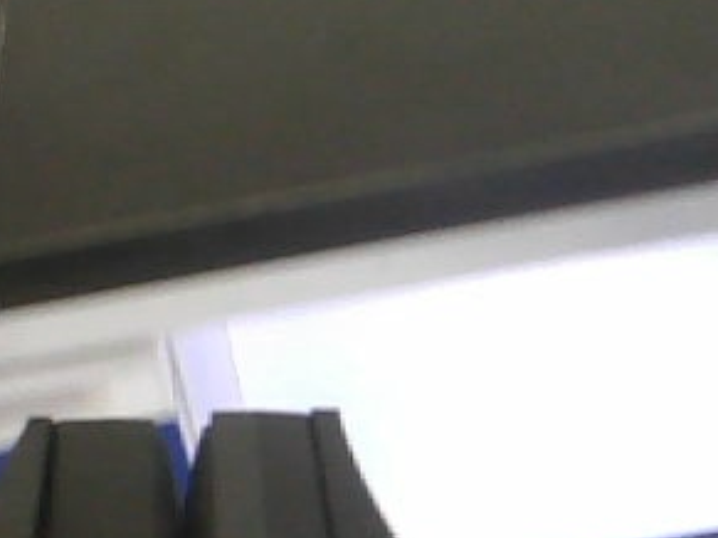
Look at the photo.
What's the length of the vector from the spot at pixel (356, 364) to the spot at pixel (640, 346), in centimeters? 23.4 cm.
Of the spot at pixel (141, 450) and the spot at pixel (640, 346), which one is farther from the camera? The spot at pixel (640, 346).
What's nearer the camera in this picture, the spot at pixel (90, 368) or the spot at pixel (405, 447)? The spot at pixel (90, 368).
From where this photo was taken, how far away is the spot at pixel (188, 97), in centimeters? 39.5 cm.
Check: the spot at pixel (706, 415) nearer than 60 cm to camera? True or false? False.
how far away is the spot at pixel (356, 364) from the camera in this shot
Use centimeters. 107.7 cm.
